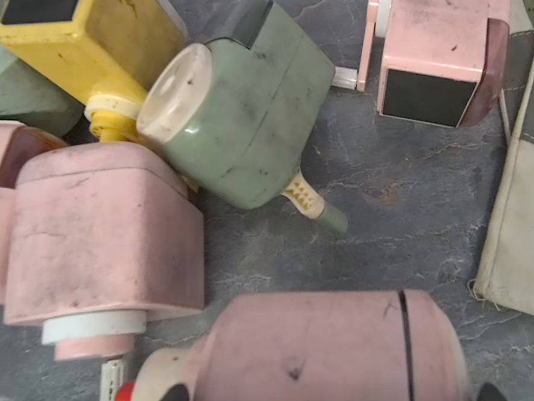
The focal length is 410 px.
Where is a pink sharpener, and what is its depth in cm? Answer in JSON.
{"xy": [438, 4], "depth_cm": 20.7}
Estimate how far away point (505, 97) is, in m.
0.241
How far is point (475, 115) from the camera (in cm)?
22.6
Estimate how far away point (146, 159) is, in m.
0.163
